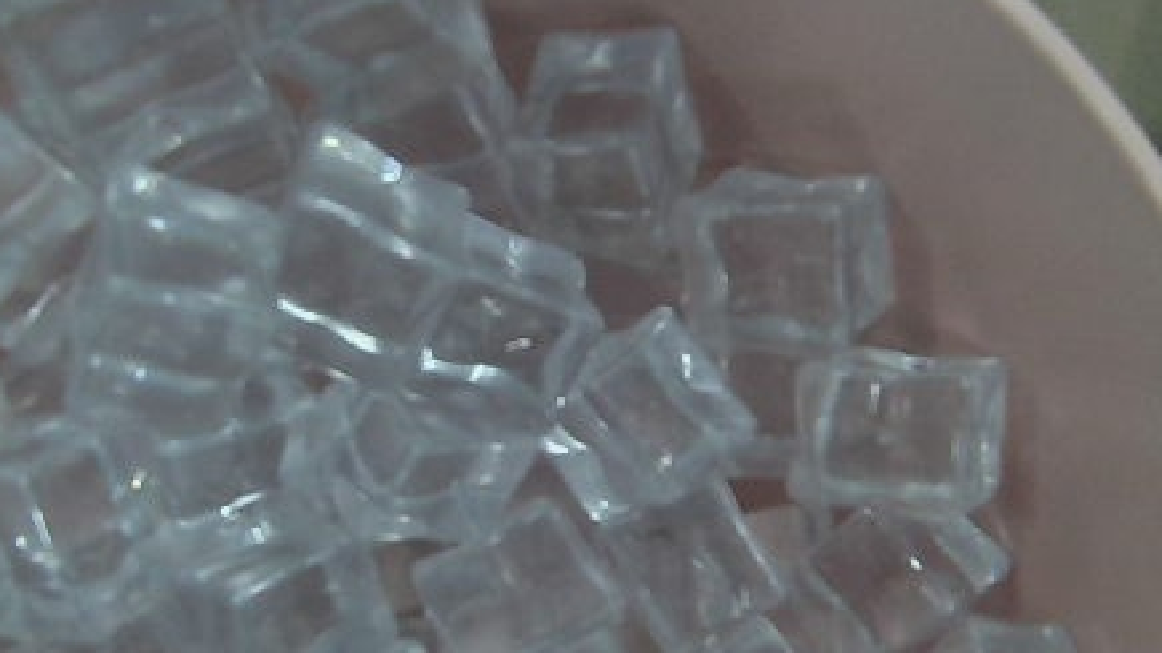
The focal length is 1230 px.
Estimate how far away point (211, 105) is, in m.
0.153
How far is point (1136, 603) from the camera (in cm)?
16.3
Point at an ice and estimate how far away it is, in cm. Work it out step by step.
Pixel: (899, 427)
Opposite edges: (801, 423), (1001, 437)
Size in the image = √((1001 − 801)² + (437 − 423)²) = 200 px
True size ≈ 2.8 cm
Distance = focal length × true size / size in the image = 1230 × 2.8 / 200 = 17.2 cm
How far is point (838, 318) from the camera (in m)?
0.174
